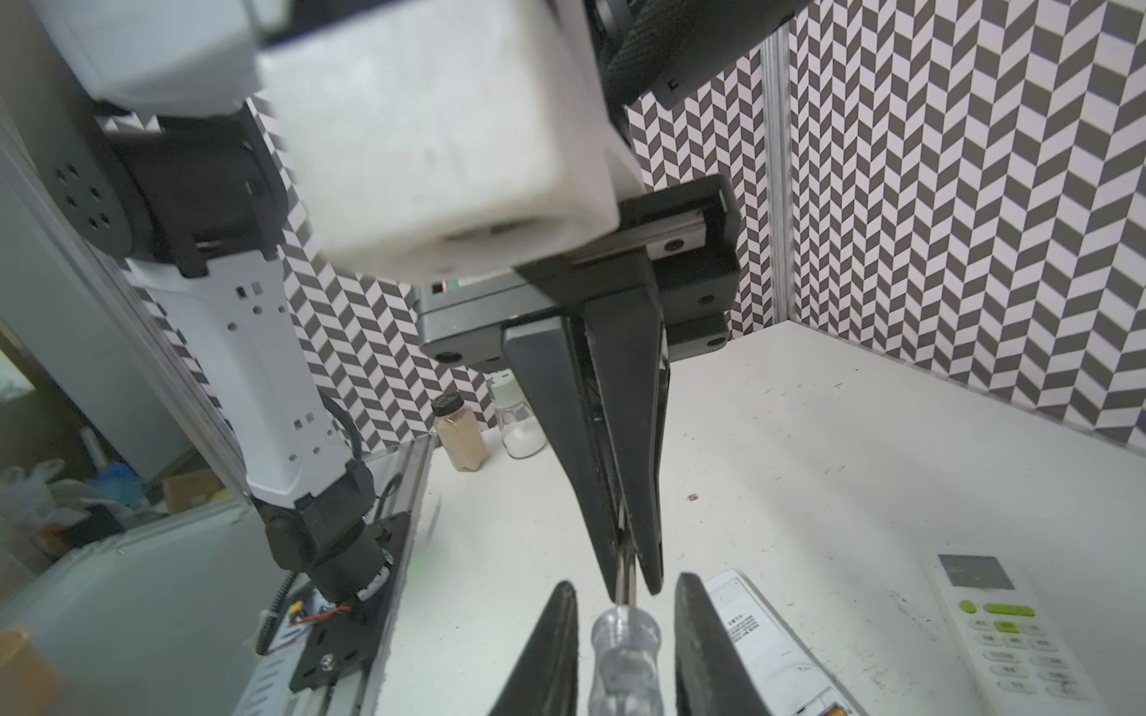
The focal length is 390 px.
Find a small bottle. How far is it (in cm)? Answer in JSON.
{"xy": [455, 421], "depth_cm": 56.9}
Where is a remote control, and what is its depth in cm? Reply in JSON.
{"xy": [1028, 675], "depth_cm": 23.9}
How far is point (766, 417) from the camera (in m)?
0.543
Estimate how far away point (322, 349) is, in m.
0.648
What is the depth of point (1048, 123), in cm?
39.8
